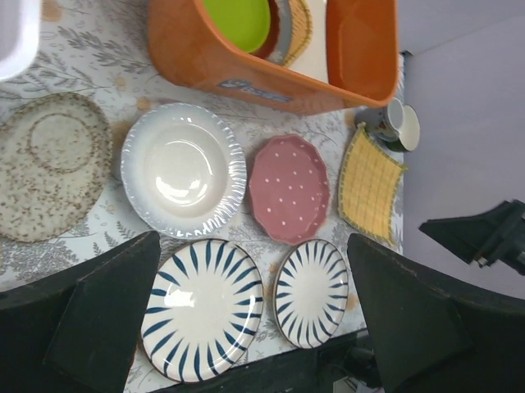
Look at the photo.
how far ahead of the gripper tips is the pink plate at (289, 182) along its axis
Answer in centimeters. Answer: 31.4 centimeters.
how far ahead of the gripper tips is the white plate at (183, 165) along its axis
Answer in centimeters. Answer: 24.2 centimeters.
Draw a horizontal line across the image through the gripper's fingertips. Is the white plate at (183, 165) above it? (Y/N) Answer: Y.
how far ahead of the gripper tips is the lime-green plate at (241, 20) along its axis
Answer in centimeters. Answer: 39.6 centimeters.
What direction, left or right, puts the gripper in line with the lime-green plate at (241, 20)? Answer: Left.
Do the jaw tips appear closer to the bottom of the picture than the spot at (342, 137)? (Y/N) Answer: Y.
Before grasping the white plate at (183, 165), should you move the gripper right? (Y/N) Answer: N.
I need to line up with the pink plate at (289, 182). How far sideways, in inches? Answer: Right: 2.3 inches.
